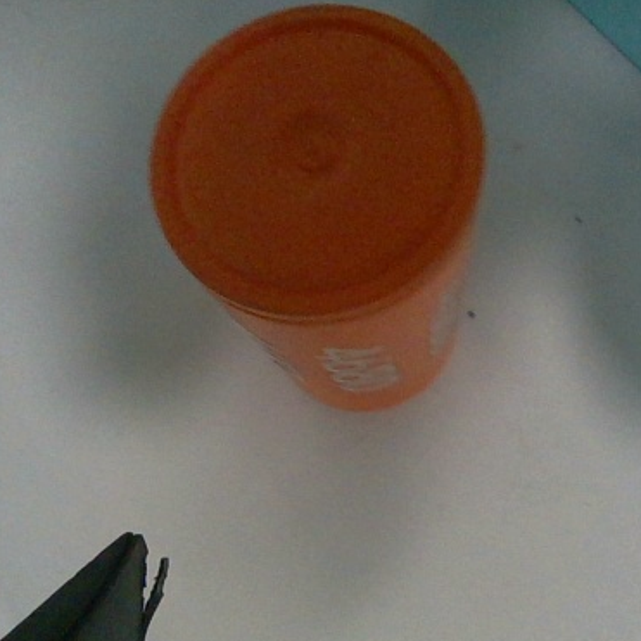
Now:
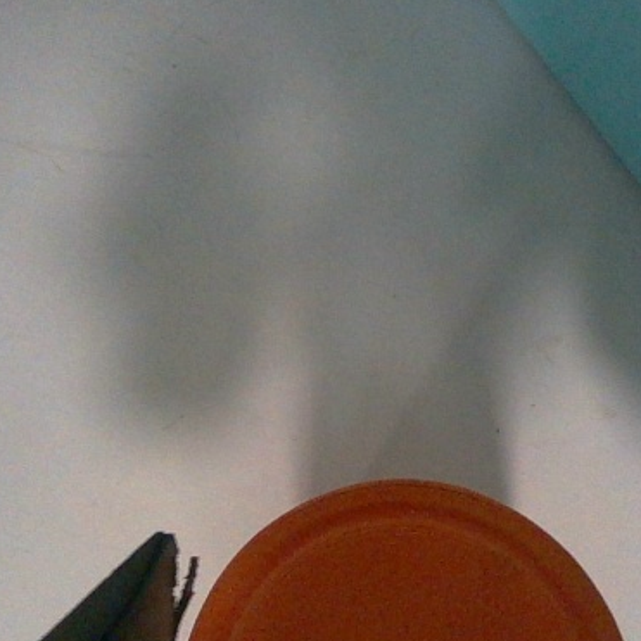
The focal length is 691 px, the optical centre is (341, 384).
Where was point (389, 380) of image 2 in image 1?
hidden
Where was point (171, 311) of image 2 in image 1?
[140, 119]
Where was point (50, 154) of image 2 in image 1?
[25, 9]
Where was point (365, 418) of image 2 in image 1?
hidden
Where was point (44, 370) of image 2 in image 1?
[33, 179]
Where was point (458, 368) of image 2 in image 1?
hidden
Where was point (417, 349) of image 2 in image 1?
hidden
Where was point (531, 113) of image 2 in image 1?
out of view
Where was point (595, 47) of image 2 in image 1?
out of view
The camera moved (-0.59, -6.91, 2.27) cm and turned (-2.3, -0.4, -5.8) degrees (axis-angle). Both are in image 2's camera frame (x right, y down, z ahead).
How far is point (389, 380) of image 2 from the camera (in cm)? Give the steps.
Same point in image 1: hidden, so can't triangulate
Depth ≈ 15.9 cm
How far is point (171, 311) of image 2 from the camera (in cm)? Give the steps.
Same point in image 1: (140, 119)
Lens distortion: small
With the camera's turn undone = (140, 119) rotated by (2.3, 0.4, 5.8) degrees = (171, 68)
Disparity in y = 68 − 311 = -243 px
Pixels from centre = 68 − 384 = -316 px
Depth = (focal length × move down − pixels from centre × move ahead) ÷ disparity = (691 × (-6.91) − (-316) × 2.27) ÷ (-243) = (-4774.81 − (-717.32)) ÷ (-243) = -4057.49 ÷ (-243) = 16.7 cm
